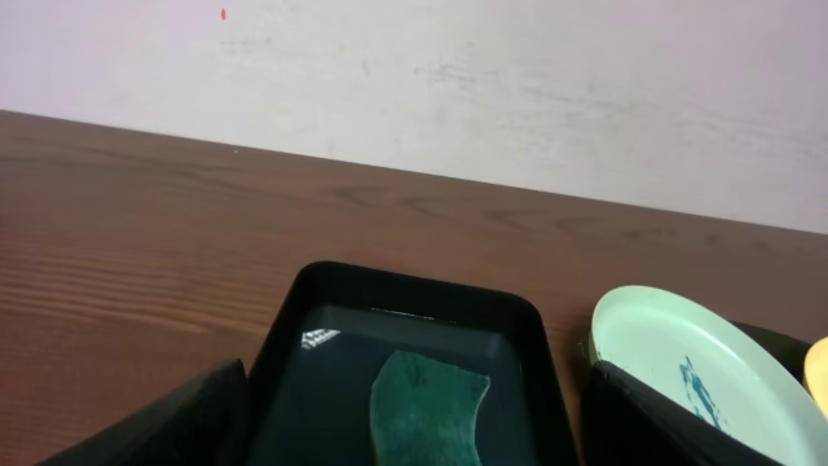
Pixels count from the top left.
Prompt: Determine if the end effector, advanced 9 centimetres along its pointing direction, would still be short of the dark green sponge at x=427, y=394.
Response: yes

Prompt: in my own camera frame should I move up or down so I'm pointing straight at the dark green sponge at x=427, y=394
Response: down

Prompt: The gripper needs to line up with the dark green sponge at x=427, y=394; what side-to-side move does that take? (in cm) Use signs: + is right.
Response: +0.7

